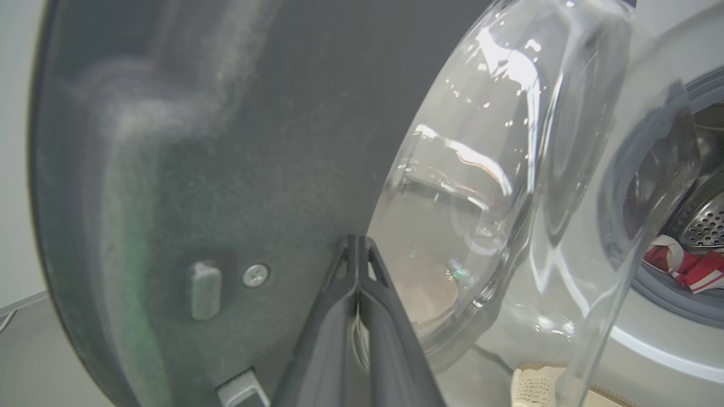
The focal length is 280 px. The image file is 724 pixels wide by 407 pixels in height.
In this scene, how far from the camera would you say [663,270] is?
404 mm

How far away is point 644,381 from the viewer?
0.40 m

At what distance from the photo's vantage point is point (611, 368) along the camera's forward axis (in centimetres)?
42.0

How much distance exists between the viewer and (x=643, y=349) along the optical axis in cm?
38.5

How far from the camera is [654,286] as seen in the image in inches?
14.27

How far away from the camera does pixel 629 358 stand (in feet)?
1.31

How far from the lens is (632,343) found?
0.39 metres

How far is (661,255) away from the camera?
404mm
